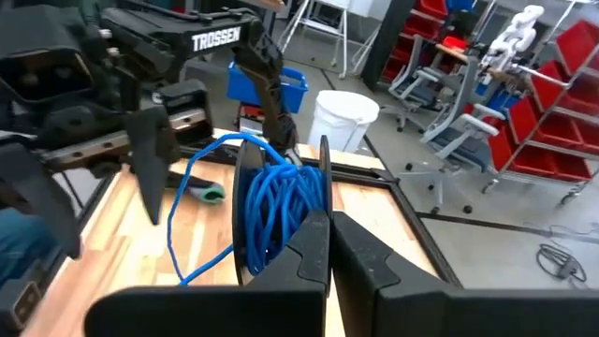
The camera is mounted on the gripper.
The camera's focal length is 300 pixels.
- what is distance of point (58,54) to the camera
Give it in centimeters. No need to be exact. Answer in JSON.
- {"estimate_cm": 18}
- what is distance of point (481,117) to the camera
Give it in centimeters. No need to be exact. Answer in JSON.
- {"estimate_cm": 248}
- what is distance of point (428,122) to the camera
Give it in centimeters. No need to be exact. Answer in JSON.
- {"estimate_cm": 402}
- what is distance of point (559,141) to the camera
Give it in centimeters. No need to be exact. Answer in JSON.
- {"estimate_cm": 273}
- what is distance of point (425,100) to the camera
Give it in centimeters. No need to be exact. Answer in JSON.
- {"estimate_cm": 362}
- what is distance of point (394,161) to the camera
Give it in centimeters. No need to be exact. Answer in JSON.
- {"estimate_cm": 293}
